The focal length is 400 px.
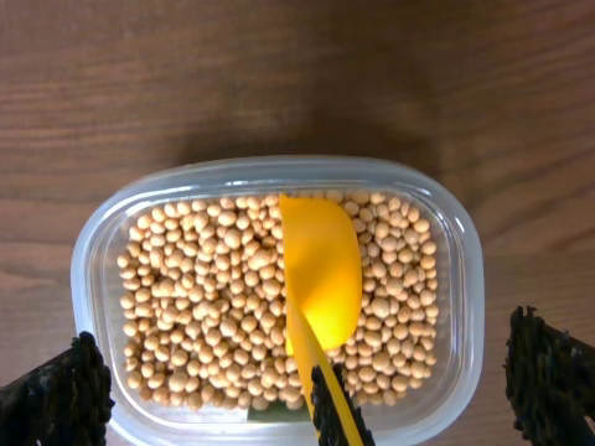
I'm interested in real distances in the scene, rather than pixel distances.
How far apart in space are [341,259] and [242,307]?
0.173ft

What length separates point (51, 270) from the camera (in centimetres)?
23.0

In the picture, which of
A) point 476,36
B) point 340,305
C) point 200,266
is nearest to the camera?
point 340,305

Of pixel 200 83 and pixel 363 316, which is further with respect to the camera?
pixel 200 83

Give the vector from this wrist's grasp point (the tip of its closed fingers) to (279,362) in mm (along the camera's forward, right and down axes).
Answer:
(79, -7, 26)

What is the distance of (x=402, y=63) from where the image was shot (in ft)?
0.696

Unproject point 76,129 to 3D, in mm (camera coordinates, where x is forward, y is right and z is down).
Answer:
(219, -122, -52)

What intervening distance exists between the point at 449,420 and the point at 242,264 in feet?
0.345

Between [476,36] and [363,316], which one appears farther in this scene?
[476,36]

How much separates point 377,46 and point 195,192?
0.421 feet

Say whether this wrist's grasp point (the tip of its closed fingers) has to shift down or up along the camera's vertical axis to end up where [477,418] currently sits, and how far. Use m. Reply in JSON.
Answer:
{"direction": "down", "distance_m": 0.082}

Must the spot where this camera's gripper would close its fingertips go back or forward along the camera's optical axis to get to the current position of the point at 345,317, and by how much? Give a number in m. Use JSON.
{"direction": "forward", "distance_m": 0.053}

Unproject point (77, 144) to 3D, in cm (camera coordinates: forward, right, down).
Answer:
(22.0, -12.2, -4.4)

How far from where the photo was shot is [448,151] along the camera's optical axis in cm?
21.8

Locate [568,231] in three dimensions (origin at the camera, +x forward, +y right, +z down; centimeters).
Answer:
(22.3, 15.1, 0.4)

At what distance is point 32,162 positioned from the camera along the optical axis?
222mm

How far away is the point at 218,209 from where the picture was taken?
16.8 cm

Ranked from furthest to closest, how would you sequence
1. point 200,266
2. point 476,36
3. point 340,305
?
point 476,36 > point 200,266 > point 340,305

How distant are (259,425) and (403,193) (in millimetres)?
117

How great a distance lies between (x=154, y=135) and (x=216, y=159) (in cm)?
3.6

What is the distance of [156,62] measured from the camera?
213mm

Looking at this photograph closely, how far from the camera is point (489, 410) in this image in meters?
0.239

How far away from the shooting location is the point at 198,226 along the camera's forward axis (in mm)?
168

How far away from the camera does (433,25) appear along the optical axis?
209 mm

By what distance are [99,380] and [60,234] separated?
168 millimetres

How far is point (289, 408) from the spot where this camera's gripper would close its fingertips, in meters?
0.093

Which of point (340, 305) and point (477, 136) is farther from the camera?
point (477, 136)
